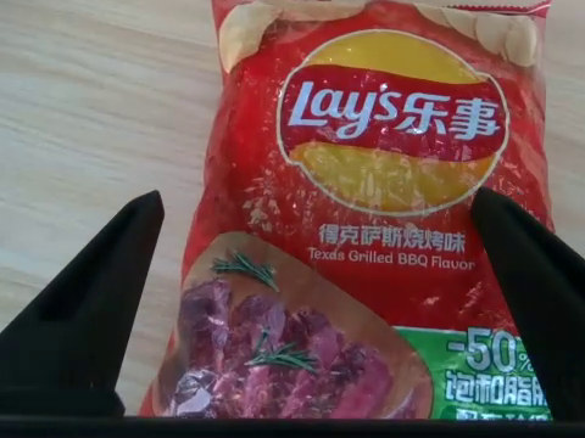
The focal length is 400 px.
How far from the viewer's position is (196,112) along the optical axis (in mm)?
214

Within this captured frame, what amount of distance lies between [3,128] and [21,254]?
74mm

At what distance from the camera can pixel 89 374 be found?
76 millimetres

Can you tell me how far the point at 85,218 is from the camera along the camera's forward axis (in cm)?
18.6

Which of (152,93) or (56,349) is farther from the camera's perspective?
(152,93)

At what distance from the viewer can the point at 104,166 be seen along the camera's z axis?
198 millimetres

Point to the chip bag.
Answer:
(372, 231)

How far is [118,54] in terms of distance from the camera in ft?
0.748

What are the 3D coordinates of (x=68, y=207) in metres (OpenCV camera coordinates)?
(-0.106, -0.006, 0.188)

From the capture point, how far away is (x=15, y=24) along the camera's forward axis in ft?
0.775

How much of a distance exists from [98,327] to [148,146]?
14.2 cm

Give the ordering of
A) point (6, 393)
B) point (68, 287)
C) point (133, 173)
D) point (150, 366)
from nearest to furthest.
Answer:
point (6, 393)
point (68, 287)
point (150, 366)
point (133, 173)

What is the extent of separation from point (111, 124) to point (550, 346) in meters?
0.209

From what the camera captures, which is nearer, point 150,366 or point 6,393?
point 6,393

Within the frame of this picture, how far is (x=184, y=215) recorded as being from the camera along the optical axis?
7.41 inches

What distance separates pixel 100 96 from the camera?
215 millimetres

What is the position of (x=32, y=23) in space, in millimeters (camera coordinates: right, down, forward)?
(-157, -118, 237)

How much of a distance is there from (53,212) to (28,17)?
0.139 meters
